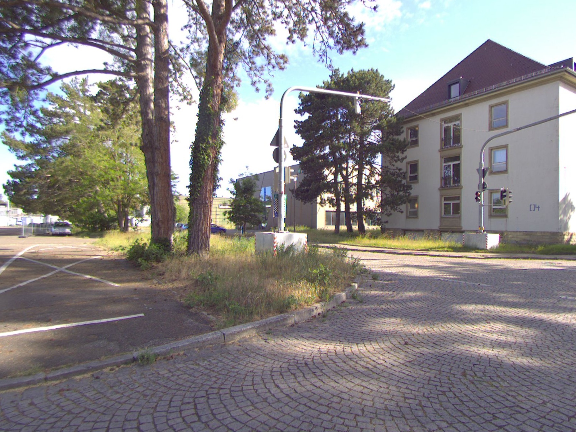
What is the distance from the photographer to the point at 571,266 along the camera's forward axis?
12.4 metres

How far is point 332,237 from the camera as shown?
26843 mm

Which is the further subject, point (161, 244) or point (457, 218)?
point (457, 218)

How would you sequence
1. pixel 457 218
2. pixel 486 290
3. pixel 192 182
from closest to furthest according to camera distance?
pixel 486 290 → pixel 192 182 → pixel 457 218

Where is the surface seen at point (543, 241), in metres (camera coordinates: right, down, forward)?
(18.11, 1.70, 25.33)

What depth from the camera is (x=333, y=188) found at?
33135 mm

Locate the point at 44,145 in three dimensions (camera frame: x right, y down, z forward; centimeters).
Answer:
(-2796, -777, 4038)

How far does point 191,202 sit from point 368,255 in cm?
852

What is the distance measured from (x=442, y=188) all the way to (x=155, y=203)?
29.1 meters

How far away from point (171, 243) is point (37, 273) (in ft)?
12.0

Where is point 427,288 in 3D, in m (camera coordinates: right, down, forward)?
(3.21, 1.61, 8.21)

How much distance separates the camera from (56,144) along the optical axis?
42.1 m

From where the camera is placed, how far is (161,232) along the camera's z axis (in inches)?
441

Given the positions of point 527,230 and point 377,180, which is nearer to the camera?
point 527,230

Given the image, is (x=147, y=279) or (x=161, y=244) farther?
(x=161, y=244)

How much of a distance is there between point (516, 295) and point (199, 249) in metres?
8.18

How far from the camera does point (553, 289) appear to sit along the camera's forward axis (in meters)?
8.07

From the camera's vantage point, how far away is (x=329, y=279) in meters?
7.97

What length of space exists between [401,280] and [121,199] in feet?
119

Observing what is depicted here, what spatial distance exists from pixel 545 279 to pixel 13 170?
44731 millimetres

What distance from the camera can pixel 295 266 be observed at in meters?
9.23

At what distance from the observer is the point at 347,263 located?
10113mm

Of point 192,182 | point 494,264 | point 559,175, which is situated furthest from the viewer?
point 559,175
